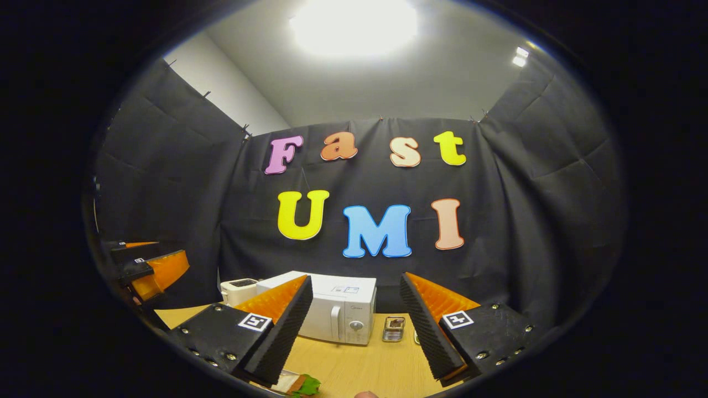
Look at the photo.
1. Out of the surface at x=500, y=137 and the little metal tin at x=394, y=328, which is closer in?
The little metal tin at x=394, y=328.
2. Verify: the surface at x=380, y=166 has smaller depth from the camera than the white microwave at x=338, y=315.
No.
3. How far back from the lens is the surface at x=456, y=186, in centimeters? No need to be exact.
~87 cm.
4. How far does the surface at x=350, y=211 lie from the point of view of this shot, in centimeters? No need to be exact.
~91 cm.
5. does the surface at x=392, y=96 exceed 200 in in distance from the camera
No.
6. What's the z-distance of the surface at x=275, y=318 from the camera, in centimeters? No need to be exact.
~7 cm.
